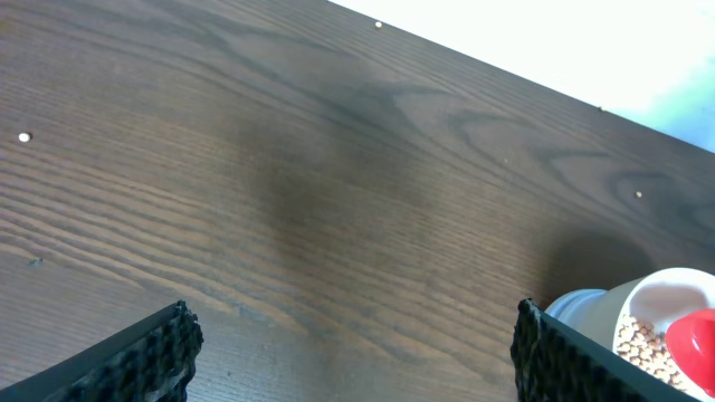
What's the distance between the gripper's fingertips and the round red plastic scoop? Use a full sentence.
Answer: The distance from the fingertips to the round red plastic scoop is 31.1 centimeters.
